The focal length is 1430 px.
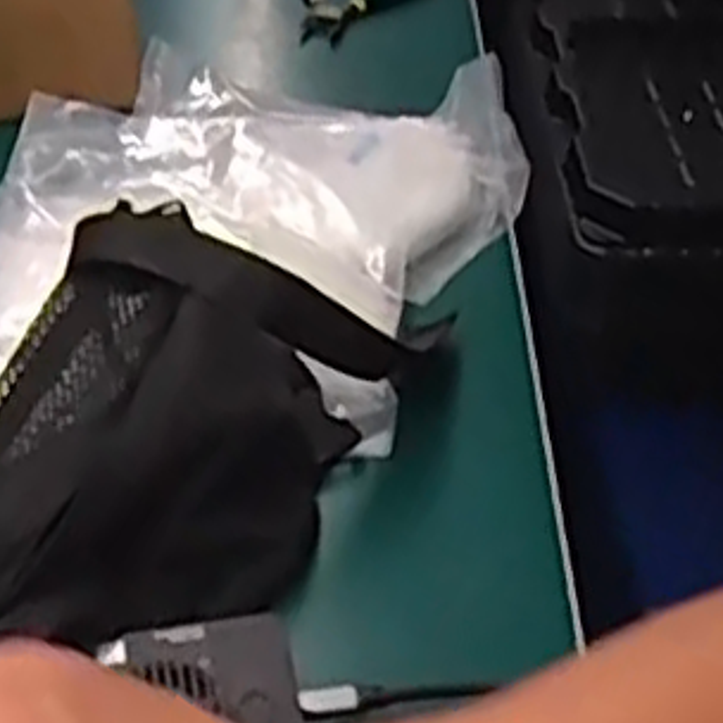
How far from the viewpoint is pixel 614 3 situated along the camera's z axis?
977mm

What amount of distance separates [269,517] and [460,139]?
0.293 metres

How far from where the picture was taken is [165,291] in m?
0.535

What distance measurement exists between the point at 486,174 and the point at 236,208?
141mm

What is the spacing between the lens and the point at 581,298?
833mm

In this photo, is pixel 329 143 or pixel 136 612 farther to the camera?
pixel 329 143

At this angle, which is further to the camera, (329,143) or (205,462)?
(329,143)

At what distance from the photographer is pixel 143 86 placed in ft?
2.542

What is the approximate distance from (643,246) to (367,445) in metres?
0.260

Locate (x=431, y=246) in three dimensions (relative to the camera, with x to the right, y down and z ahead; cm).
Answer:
(3.4, -5.6, 68.8)

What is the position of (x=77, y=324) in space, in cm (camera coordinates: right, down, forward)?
(-10.6, -1.4, 52.9)

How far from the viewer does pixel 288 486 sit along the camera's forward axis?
0.552 metres

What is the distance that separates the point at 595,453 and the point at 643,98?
8.82 inches

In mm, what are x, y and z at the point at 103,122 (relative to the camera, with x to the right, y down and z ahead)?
(-133, -123, 729)

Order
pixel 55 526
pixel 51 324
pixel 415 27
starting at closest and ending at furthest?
pixel 55 526
pixel 51 324
pixel 415 27

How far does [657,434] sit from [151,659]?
0.494 metres

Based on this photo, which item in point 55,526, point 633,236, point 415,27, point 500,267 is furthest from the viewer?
point 415,27

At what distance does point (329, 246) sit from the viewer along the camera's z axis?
67.2cm

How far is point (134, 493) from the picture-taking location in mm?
500

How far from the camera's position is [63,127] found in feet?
2.364

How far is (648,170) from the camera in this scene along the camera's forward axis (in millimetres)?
850

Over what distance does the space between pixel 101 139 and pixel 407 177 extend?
15.7 centimetres

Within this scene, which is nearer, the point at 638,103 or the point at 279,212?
the point at 279,212
